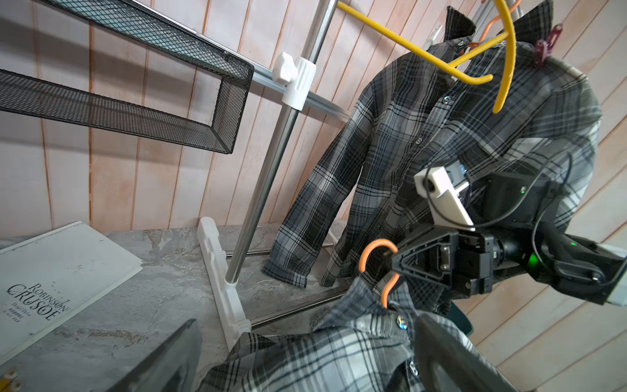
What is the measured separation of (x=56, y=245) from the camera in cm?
36.0

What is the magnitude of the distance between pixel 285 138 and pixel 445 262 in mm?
241

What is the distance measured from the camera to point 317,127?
63.3 cm

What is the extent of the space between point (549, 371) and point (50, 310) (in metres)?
1.08

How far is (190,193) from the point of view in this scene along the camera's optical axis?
0.51 metres

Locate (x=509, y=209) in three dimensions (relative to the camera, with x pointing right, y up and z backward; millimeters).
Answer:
(239, -9, -259)

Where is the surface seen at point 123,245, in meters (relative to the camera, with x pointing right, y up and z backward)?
(-0.360, -0.082, -0.428)

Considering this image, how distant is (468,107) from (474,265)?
0.901ft

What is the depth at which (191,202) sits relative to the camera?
0.53m

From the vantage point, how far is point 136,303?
35.9cm

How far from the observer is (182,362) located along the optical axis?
7.9 centimetres

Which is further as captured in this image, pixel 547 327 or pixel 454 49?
pixel 547 327

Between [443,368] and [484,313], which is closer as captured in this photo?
[443,368]

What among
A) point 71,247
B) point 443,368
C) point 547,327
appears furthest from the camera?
point 547,327

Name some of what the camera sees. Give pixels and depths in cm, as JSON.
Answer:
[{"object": "mauve clothespin", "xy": [546, 46], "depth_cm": 30.2}]

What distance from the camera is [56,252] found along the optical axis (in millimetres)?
353

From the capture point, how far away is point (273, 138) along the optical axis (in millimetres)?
289

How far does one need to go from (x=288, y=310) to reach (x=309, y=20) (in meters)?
0.57
